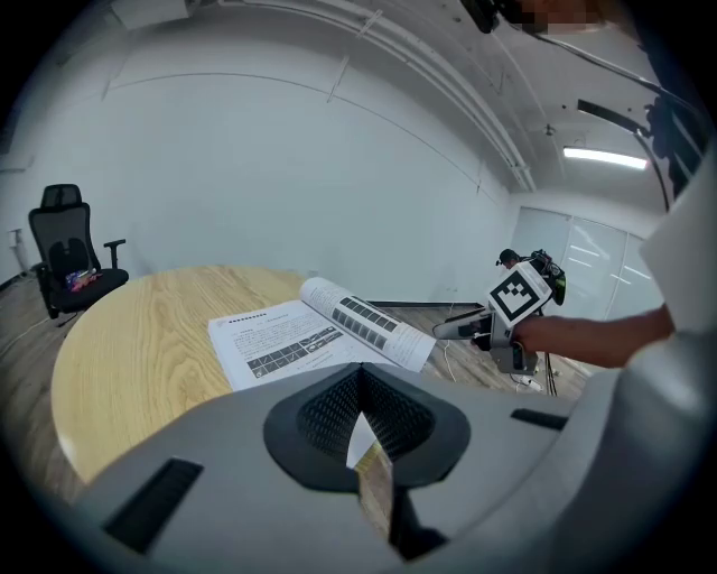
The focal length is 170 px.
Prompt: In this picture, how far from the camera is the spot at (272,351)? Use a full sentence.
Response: The camera depth at the spot at (272,351) is 0.19 metres.

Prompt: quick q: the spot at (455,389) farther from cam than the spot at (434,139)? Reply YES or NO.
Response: NO

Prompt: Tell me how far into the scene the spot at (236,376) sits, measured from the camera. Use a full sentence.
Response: The spot at (236,376) lies at roughly 0.14 metres from the camera.

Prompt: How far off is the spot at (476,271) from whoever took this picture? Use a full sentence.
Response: The depth of the spot at (476,271) is 2.95 metres.

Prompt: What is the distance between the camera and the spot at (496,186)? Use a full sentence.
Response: The estimated depth of the spot at (496,186) from the camera is 2.47 metres.

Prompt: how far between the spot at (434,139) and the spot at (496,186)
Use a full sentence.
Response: The segment joining the spot at (434,139) and the spot at (496,186) has a length of 1.90 metres.

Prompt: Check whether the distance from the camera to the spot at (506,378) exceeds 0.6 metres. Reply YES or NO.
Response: YES

